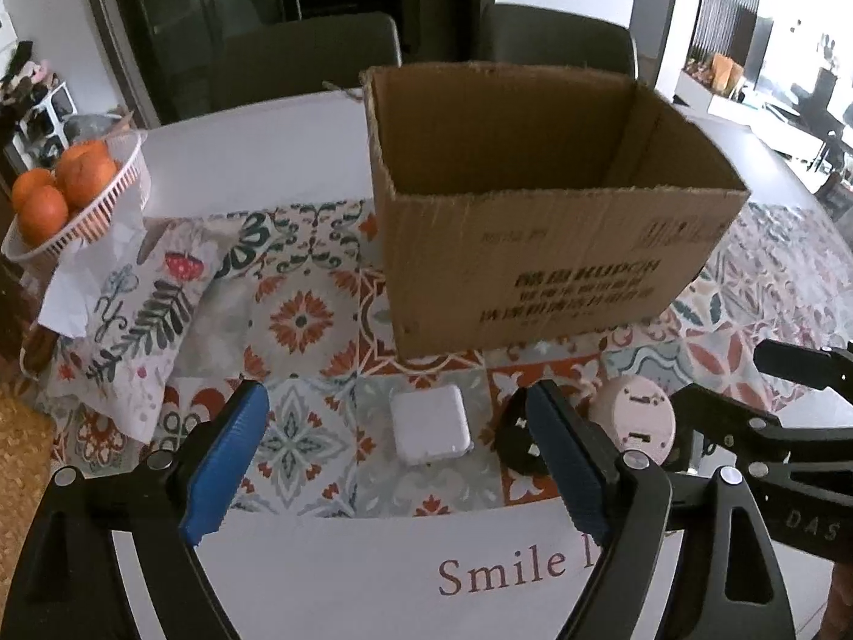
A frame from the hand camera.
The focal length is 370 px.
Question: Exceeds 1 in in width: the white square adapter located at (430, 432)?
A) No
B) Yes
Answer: B

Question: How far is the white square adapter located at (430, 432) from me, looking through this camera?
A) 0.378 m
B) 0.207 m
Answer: B

